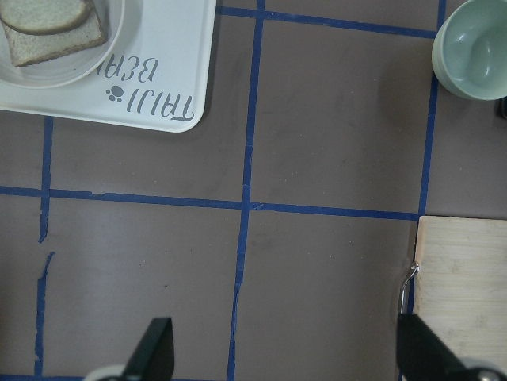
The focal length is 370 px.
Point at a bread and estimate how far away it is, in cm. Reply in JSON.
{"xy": [28, 49], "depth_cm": 43.1}
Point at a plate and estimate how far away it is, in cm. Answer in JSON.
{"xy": [64, 71], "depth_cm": 43.8}
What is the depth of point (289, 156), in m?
0.470
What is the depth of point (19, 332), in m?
0.448
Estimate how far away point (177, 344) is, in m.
0.473
